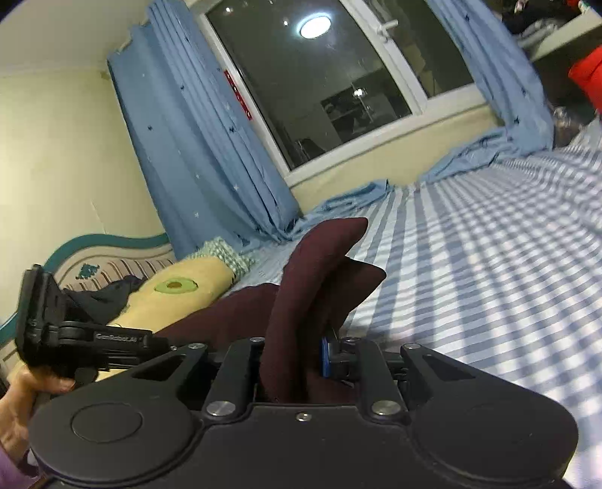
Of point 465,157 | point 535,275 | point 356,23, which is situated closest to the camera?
point 535,275

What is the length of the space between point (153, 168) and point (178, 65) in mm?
730

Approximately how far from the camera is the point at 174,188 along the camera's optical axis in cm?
167.8

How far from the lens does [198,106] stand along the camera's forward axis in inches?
50.61

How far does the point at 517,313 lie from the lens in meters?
0.235

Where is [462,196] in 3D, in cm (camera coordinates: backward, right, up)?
(-68.7, 44.0, 17.7)

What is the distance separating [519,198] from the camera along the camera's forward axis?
473 mm

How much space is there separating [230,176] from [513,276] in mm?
1369

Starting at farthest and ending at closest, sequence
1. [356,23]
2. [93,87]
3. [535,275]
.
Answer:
[93,87] > [356,23] > [535,275]

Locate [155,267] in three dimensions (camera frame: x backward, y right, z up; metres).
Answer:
(-1.628, -0.958, -0.049)

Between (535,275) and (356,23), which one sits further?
(356,23)

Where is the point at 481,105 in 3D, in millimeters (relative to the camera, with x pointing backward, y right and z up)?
(-991, 839, 735)

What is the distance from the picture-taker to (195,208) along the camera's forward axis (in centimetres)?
169.0

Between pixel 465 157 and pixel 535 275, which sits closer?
pixel 535 275

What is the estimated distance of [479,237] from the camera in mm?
433

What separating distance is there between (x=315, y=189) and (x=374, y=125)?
472mm

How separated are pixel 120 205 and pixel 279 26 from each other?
1.511 meters

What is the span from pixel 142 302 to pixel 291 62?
4.806ft

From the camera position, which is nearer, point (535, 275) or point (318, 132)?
point (535, 275)

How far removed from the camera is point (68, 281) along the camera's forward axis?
1091 millimetres

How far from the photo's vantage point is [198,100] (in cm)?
126.8

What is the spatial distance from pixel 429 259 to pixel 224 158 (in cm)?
121.5

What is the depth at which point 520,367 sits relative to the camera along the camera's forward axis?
0.586ft
